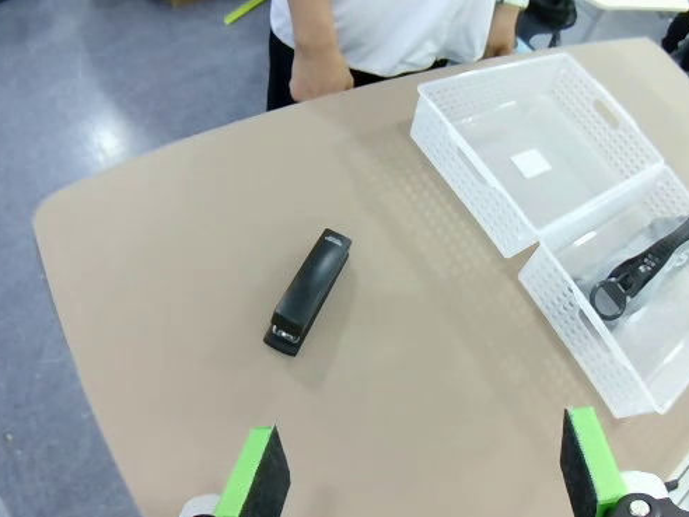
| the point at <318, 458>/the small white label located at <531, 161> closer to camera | The point at <318, 458>. |
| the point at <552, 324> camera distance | 508 millimetres. |
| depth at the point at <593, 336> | 451 millimetres. |
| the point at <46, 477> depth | 1059 millimetres. |
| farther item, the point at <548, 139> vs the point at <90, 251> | The point at <548, 139>. |
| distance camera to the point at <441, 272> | 517 millimetres. |
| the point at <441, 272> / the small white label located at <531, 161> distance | 227 millimetres. |
